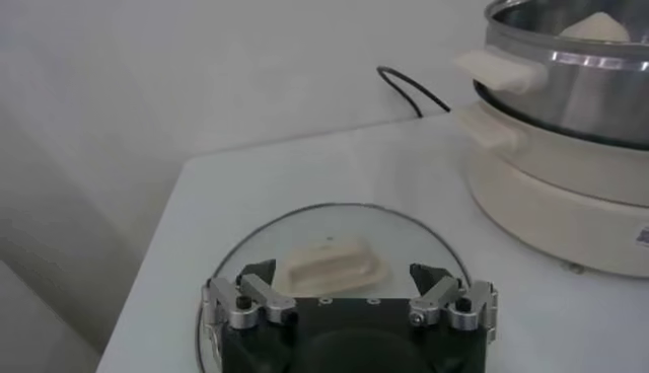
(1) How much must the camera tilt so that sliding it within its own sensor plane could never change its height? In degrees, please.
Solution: approx. 52°
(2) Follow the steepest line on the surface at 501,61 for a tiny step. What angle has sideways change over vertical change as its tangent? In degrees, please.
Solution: approx. 72°
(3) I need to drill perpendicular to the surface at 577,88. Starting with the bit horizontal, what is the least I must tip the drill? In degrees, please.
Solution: approx. 3°
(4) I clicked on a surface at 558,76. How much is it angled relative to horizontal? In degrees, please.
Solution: approx. 85°
